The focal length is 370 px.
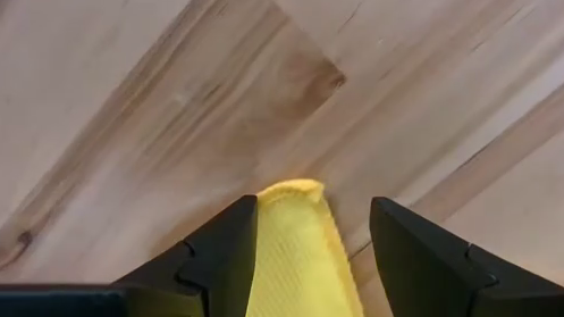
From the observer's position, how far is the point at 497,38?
10.8cm

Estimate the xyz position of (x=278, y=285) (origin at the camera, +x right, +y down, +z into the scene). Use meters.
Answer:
(-0.001, 0.045, 0.131)

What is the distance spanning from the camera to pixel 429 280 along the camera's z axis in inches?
2.78

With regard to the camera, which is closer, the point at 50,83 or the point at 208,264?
the point at 208,264

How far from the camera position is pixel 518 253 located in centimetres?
14.0

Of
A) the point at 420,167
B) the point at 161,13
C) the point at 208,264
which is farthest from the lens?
the point at 420,167

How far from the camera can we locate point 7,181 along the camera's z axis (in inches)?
4.90

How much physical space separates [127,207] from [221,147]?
0.134ft

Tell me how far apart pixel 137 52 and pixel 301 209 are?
0.234 ft

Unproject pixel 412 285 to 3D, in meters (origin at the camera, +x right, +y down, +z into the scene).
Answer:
(0.028, 0.027, 0.078)

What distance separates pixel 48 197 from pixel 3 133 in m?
0.025

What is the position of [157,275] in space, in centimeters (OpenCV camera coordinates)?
(-2.1, 1.9, 6.2)

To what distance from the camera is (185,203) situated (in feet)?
0.424

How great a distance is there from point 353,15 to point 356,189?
5.7 centimetres

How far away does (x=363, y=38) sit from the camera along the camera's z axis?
0.354 feet

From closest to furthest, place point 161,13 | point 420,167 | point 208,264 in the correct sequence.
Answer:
point 208,264 < point 161,13 < point 420,167

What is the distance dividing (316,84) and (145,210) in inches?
2.89

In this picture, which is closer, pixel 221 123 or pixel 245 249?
pixel 245 249

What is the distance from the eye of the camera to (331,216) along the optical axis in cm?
12.8

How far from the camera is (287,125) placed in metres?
0.119

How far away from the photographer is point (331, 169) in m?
0.125

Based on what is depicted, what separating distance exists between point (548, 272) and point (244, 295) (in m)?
0.129

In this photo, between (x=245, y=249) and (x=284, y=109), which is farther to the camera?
(x=284, y=109)
